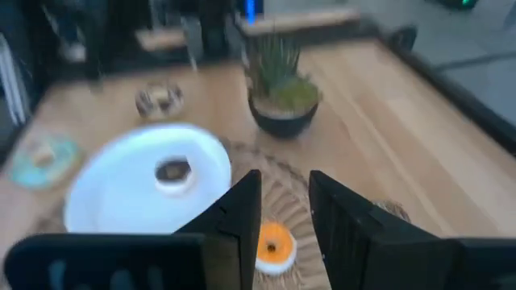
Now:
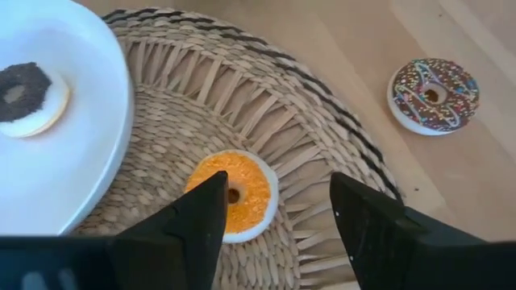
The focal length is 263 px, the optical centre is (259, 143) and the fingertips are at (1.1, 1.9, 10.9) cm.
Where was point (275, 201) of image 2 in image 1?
[294, 255]
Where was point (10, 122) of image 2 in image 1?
[166, 183]
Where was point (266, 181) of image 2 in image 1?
[291, 240]
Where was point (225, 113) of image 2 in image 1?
[273, 207]
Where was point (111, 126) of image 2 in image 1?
[215, 194]
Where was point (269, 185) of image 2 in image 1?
[292, 243]
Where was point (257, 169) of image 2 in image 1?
[287, 235]
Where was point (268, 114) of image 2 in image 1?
[297, 212]
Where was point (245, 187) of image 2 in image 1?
[280, 242]
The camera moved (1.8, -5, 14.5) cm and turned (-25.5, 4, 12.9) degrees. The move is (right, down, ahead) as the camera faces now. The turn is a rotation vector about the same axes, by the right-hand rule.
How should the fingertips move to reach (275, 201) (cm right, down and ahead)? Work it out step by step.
Match in image 1: (294, 255)
Lens distortion: small
Corrected for the turn = (294, 255) rotated by (25.5, -4, -12.9) degrees = (283, 125)
Disparity in y = 125 - 201 = -76 px
Pixels from centre = 125 - 143 = -18 px
Depth = (focal length * move down - pixels from centre * move ahead) / disparity = (263 * (-5) - (-18) * 14.5) / (-76) = (-1315 - (-261)) / (-76) = -1054 / (-76) = 13.9 cm
Right of the camera = (x - centre x) * depth / focal length = (275 - 259) * 13.9 / 263 = 0.8 cm
Down from the camera = (y - centre y) * depth / focal length = (201 - 143) * 13.9 / 263 = 3.1 cm
Offset = (right, down, depth) - fingertips = (0.8, 3.1, 13.9) - (1.1, 1.9, 10.9) = (-0.3, 1.2, 3.0) cm
Would the fingertips close on that exact spot? no
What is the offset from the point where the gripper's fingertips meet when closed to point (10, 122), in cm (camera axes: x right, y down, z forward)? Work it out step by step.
Match in image 1: (166, 183)
Lens distortion: small
Corrected for the turn = (166, 183) rotated by (25.5, -4, -12.9) degrees = (141, 87)
Disparity in x = 141 - 10 = 131 px
Pixels from centre = 141 - 259 = -118 px
Depth = (focal length * move right - pixels from centre * move ahead) / disparity = (263 * 1.8 - (-118) * 14.5) / 131 = (473.4 - (-1711)) / 131 = 2184.4 / 131 = 16.7 cm
Right of the camera ~ -16.0 cm
Down from the camera ~ -1.4 cm
Offset = (right, down, depth) - fingertips = (-16.0, -1.4, 16.7) - (1.1, 1.9, 10.9) = (-17.1, -3.3, 5.8) cm
Would the fingertips close on that exact spot? no
